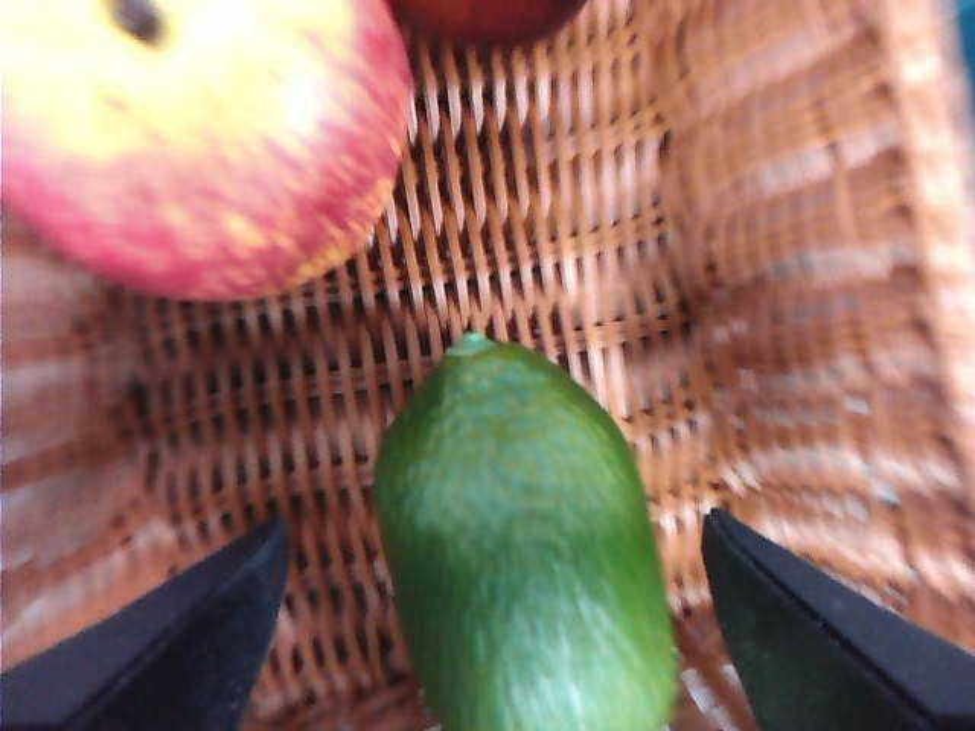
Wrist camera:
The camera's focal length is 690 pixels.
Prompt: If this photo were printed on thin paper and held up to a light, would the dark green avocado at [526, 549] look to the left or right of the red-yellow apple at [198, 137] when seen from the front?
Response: right

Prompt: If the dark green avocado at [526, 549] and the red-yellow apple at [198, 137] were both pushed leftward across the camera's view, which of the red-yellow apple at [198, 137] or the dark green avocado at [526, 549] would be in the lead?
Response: the red-yellow apple

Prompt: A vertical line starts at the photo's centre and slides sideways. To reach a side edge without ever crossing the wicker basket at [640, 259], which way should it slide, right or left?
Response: left

